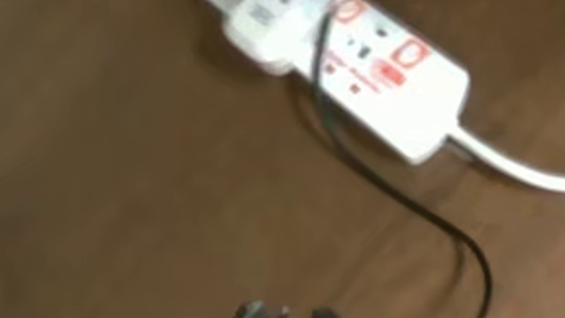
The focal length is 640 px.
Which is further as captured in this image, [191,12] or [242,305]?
[191,12]

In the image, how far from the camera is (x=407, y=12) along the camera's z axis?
0.430 metres

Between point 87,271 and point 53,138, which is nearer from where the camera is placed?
point 87,271

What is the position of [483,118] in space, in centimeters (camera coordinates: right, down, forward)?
(12.6, -2.6, 39.7)

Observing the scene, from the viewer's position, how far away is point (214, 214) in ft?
1.441

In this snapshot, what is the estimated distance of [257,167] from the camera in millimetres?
438

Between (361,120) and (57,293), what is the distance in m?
0.248

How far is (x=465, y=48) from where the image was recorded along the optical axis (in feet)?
1.349

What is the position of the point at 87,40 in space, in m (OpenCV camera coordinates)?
(-0.158, -0.096, 0.510)

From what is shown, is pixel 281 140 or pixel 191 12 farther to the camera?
pixel 191 12

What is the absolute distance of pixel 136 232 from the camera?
45.4cm

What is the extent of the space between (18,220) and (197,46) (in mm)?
188

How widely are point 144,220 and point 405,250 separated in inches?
7.19

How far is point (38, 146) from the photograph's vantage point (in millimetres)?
499

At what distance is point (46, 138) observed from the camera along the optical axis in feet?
1.636

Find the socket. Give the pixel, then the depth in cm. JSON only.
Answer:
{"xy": [346, 48], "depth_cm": 40.9}

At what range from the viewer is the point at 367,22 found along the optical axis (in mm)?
409

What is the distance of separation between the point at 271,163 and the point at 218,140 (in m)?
0.045
